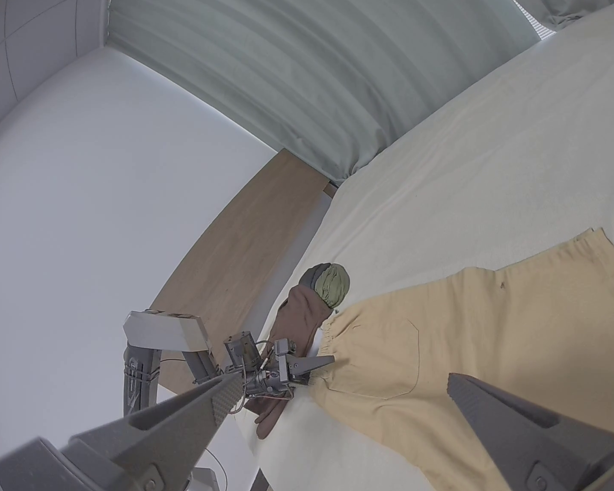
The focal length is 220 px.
Between the point at [326, 343] and the point at [304, 181], the one more in the foreground is the point at [326, 343].
Between the point at [372, 218] and the point at [301, 194], the one more in the foreground is the point at [372, 218].
Between the point at [247, 191] and the point at [199, 356], the one more in the foreground is the point at [199, 356].
A string stretched from the point at [199, 356] to the point at [317, 302] would measure 316 millimeters.
Measured point to point, the point at [372, 218] and the point at [301, 194] are 784 millimeters apart.
Looking through the camera, the point at [317, 302] is about 577 millimeters away.
